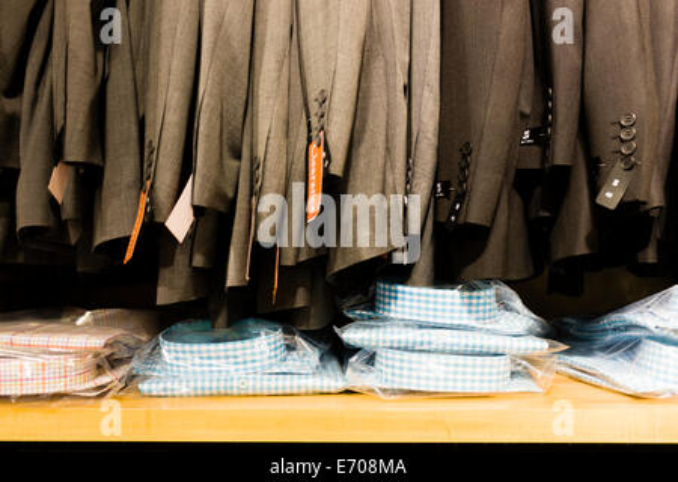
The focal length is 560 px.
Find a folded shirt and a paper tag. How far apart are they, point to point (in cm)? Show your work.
Folded shirt: at (439, 339), depth ≈ 64.2 cm
Paper tag: at (315, 178), depth ≈ 56.5 cm
Difference in the image plane ≈ 22.5 cm
Depth difference = 64.2 - 56.5 = 7.7 cm
Total distance = √(difference in the image plane² + depth difference²) = √(22.5² + 7.7²) = 23.8 cm
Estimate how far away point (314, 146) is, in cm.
57.5
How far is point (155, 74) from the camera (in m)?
0.624
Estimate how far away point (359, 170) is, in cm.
58.8
